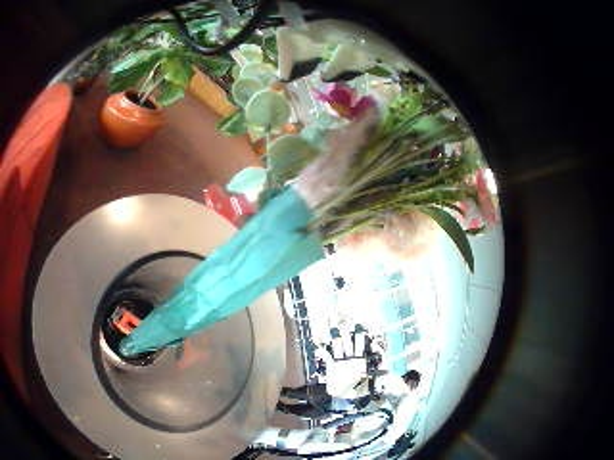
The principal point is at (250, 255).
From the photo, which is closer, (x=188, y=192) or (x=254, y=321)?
(x=254, y=321)

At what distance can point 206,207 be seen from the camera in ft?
1.708

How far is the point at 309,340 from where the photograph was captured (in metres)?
2.687

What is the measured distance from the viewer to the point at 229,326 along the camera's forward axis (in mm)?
411

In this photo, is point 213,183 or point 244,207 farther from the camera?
point 213,183

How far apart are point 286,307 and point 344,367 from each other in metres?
2.630

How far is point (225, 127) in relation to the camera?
1149 mm

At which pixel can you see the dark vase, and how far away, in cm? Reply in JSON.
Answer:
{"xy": [131, 321], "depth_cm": 15.4}

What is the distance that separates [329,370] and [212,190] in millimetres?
1408

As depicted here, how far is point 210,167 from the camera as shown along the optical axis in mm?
2192

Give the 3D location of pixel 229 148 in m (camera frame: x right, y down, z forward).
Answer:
(-0.541, -2.977, 3.390)

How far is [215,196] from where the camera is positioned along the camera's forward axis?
1.241 meters

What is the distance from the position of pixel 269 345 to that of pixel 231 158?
3.956 metres

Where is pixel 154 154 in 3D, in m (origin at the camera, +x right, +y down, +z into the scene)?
(-1.105, -1.189, 1.258)

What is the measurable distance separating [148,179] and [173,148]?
842mm

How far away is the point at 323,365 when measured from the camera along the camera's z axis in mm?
271

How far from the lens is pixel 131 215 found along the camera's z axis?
0.274 metres

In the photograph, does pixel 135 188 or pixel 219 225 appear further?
pixel 135 188
